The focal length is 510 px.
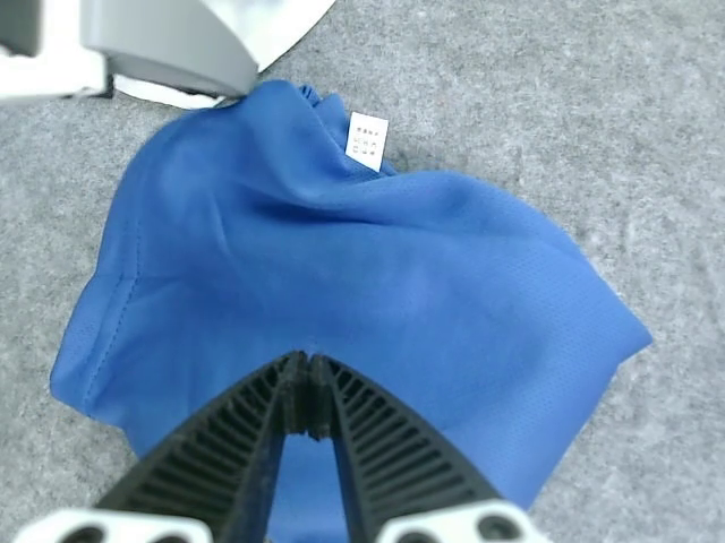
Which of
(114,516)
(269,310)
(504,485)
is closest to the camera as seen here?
(114,516)

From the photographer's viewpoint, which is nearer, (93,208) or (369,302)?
(369,302)

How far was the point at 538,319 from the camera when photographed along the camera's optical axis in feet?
0.494

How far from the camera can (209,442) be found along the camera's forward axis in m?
0.093

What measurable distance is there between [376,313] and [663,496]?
11.9 cm

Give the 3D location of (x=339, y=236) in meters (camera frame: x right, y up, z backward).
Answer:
(-0.005, 0.009, -0.171)

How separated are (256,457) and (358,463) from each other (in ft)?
0.060

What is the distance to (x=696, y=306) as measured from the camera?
196 millimetres

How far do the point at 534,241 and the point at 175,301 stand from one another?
0.120 meters

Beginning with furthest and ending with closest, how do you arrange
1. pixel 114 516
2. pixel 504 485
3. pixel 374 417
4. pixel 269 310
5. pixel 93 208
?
pixel 93 208 → pixel 269 310 → pixel 504 485 → pixel 374 417 → pixel 114 516

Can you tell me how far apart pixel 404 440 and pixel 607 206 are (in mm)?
158

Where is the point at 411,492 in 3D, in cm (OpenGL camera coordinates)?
(0.9, -3.7, -8.3)

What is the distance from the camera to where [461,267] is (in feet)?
0.526

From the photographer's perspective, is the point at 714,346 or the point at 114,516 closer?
the point at 114,516

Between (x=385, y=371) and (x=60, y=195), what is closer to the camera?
(x=385, y=371)

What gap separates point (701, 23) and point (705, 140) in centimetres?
6.1

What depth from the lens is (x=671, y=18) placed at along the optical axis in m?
0.232

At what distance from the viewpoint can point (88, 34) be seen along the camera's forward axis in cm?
10.4

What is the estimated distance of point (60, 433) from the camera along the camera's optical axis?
20.1cm

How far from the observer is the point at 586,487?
18.2cm

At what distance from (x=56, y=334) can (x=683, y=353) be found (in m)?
0.245

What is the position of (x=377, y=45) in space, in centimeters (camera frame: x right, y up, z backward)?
(1.1, 10.1, -23.7)

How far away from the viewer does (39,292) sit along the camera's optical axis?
0.716 feet
